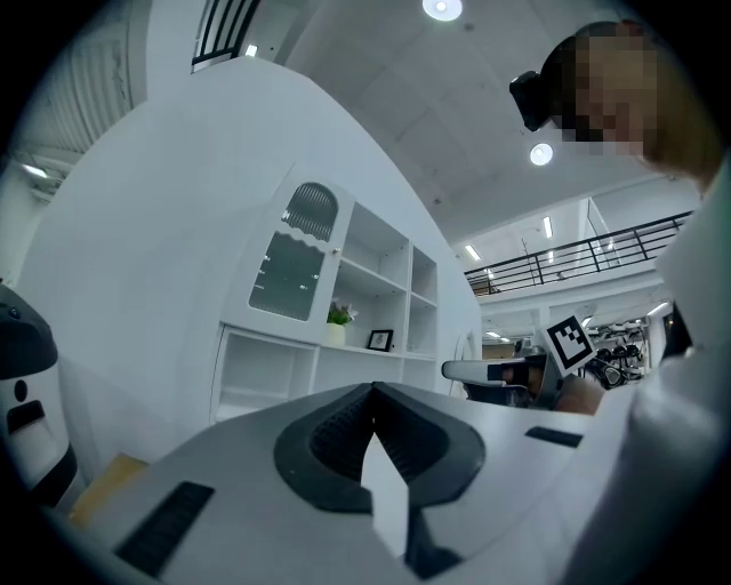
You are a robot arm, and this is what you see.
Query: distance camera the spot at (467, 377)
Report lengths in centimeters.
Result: 18.6
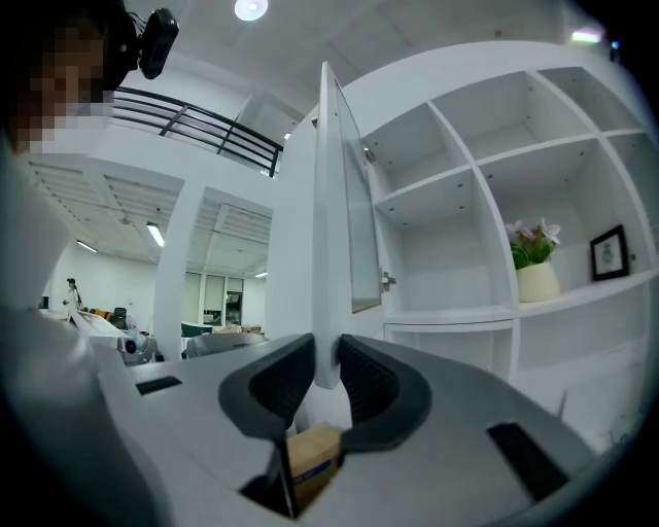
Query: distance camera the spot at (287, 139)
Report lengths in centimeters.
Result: 210.4
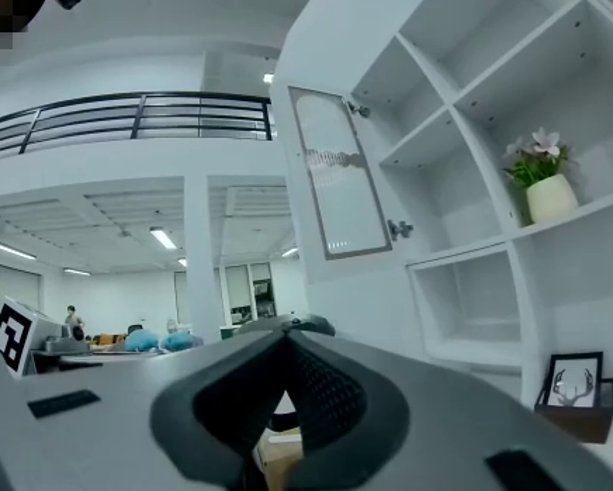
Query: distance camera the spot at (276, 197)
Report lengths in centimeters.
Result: 279.0
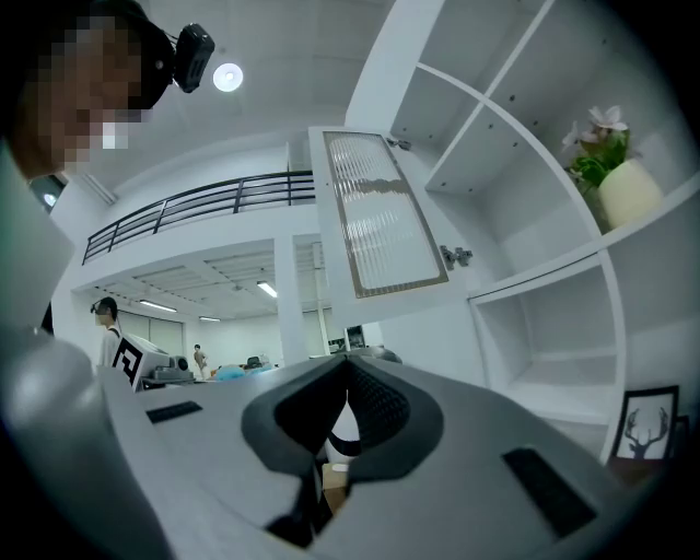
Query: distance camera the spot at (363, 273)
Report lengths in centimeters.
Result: 30.9
